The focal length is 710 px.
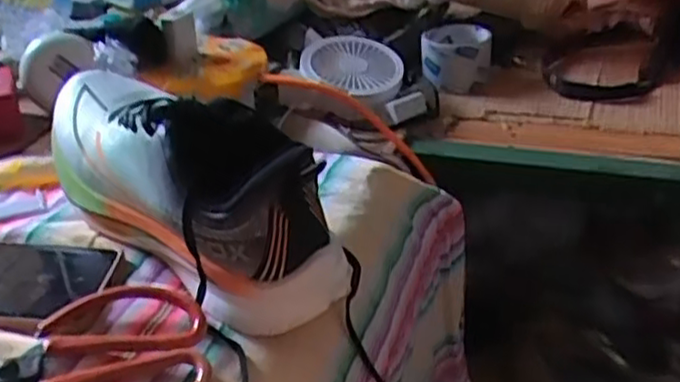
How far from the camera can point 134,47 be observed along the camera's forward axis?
0.773m

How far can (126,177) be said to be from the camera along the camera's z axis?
486 millimetres

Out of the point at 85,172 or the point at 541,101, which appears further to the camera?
the point at 541,101

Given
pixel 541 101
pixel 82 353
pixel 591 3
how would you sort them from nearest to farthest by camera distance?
pixel 82 353 → pixel 541 101 → pixel 591 3

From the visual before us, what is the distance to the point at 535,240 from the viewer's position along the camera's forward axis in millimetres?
1111

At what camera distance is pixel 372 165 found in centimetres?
65.3

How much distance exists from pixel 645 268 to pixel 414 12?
0.509m

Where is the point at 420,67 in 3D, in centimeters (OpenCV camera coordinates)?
(10.4, -15.9, 92.2)

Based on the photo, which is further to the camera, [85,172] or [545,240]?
[545,240]

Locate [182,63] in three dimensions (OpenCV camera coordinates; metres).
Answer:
(-0.176, -0.143, 0.797)

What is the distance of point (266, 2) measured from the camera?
0.935 m

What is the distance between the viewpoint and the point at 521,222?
1109 mm

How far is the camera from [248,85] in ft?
2.602

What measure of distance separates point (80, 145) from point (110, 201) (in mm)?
51

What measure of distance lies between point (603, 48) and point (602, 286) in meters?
0.360

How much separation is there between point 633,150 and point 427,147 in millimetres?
217

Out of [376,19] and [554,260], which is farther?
[554,260]

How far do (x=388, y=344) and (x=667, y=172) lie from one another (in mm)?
360

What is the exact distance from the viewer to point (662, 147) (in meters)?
0.765

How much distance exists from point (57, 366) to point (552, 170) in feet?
1.755

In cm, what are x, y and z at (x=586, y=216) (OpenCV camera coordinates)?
(36.9, 3.9, 106.9)

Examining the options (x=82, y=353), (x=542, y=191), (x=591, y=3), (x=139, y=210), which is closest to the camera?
(x=82, y=353)

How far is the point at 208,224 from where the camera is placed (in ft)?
1.423
